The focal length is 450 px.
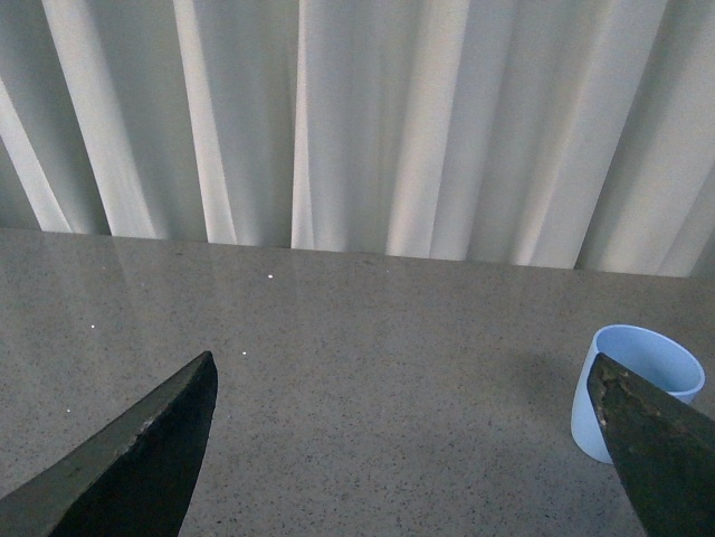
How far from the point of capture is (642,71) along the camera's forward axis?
503 millimetres

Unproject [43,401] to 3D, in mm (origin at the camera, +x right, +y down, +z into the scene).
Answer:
(-300, 120, 421)

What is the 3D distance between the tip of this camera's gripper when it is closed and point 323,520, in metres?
0.280

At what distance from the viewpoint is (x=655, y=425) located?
0.079 meters

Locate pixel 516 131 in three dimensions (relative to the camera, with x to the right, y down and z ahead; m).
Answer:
(0.208, -0.187, 0.579)

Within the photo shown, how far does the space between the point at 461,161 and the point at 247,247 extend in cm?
34.6

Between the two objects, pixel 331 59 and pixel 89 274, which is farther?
pixel 89 274

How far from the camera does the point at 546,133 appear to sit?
572 millimetres

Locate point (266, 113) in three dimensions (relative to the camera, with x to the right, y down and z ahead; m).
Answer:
(-0.123, -0.218, 0.602)

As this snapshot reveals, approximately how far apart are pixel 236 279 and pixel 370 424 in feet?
0.998

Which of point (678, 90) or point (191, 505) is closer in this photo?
point (191, 505)

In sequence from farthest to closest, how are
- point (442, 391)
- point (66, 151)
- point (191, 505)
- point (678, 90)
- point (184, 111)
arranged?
point (66, 151)
point (184, 111)
point (678, 90)
point (442, 391)
point (191, 505)

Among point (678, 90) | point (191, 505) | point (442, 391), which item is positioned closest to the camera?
point (191, 505)

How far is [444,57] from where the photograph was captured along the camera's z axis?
50.1 centimetres

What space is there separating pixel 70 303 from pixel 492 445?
519 mm

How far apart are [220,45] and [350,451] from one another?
1.540 ft

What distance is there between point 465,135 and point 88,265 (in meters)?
0.553

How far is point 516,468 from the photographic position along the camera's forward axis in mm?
370

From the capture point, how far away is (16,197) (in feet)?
2.286

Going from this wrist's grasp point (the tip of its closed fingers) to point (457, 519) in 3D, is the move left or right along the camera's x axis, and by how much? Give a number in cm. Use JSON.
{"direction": "right", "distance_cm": 6.6}

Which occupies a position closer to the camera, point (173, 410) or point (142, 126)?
point (173, 410)

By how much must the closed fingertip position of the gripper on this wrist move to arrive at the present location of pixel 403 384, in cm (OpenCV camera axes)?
(3.8, 8.9, 35.0)

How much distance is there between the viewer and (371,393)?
44.0cm

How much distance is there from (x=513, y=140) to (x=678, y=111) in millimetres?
187

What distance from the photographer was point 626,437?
0.086 m

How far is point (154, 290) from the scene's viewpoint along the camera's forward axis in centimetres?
58.7

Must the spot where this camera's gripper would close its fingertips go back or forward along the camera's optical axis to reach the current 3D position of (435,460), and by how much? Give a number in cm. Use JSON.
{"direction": "forward", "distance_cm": 27.3}
